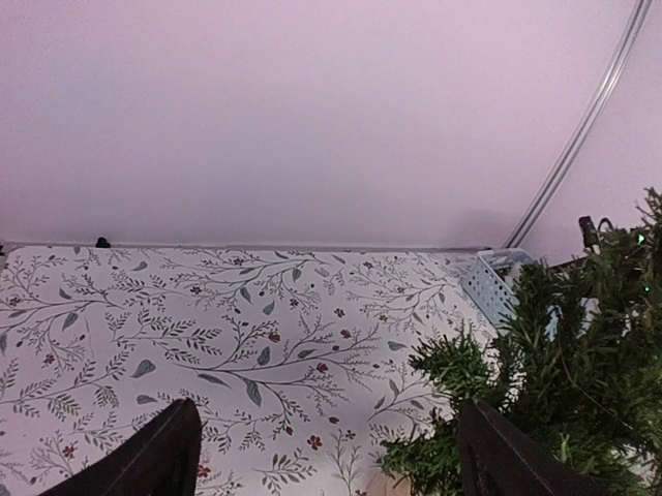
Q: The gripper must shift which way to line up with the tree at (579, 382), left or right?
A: right
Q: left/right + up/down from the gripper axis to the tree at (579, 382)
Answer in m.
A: 0.152 metres to the right, 0.060 metres down
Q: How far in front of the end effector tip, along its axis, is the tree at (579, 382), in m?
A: 0.051 metres
